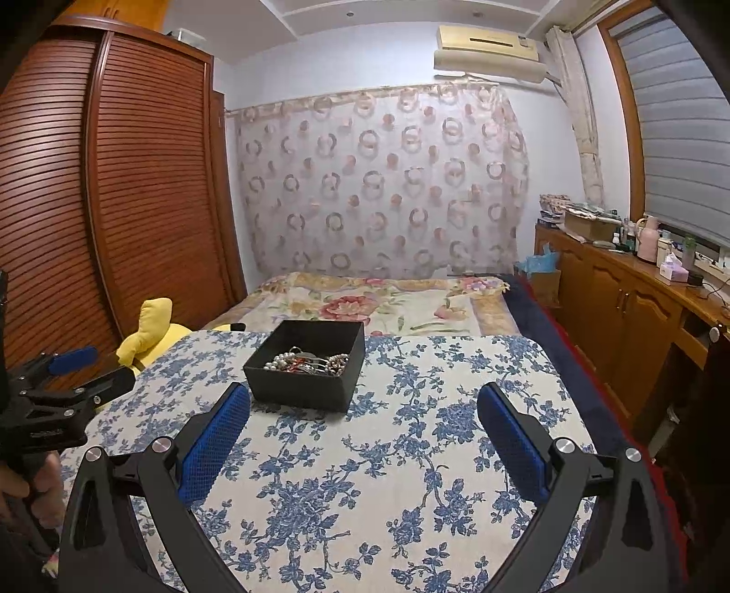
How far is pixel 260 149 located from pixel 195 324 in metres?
1.60

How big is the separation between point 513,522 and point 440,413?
15.7 centimetres

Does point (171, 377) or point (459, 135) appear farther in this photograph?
point (459, 135)

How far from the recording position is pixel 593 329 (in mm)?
1187

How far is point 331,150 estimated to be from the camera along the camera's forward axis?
190.2 cm

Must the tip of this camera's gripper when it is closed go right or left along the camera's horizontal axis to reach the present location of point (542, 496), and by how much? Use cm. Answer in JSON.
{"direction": "right", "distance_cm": 4.7}

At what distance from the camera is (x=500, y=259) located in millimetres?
2030

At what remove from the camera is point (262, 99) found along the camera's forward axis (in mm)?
1782

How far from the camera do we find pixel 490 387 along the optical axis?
0.323 ft

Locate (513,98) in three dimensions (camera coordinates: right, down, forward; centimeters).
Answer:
(117.2, -162.9, 149.8)

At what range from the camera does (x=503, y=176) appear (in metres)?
1.76

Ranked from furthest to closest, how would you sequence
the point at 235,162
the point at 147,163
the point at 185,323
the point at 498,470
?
the point at 235,162 > the point at 185,323 > the point at 147,163 > the point at 498,470

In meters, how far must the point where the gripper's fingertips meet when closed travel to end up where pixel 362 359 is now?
0.28

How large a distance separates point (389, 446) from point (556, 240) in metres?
1.96

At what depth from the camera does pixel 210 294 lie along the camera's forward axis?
1.24 metres

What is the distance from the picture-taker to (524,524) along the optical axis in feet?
0.51

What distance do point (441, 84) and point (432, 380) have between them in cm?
220.8

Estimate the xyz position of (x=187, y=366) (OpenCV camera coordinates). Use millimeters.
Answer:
(-307, 103, 415)

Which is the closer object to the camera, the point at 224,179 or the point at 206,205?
the point at 206,205

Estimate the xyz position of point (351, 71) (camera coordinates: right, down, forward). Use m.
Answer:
(-0.091, -1.843, 1.621)

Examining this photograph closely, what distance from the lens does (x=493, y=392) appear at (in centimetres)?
9.5

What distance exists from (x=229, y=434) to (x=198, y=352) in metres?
0.45

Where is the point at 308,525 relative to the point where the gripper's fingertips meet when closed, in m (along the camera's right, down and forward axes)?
(-0.048, 0.150, 0.054)

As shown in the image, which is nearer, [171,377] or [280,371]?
[280,371]

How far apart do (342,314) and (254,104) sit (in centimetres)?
203.6

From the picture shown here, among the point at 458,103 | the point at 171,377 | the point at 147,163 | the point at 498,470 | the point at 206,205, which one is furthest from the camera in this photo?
the point at 458,103

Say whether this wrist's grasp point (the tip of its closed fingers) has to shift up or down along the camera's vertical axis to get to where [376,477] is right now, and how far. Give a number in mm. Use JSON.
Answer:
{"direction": "down", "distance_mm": 124}
